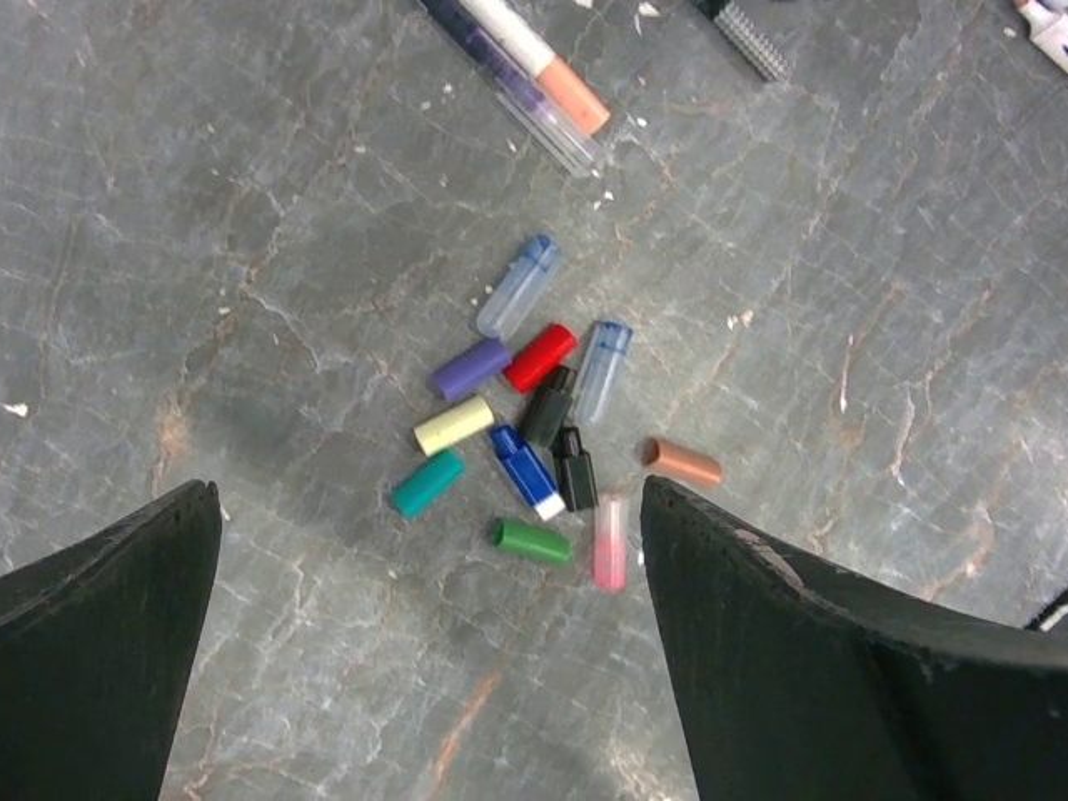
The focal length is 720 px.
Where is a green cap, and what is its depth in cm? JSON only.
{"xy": [526, 541], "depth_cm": 29.1}
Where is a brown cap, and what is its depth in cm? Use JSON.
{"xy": [673, 459], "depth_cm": 29.5}
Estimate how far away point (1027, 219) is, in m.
0.311
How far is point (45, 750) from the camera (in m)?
0.082
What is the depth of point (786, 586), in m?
0.089
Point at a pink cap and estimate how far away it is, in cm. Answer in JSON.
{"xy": [609, 518], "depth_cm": 29.9}
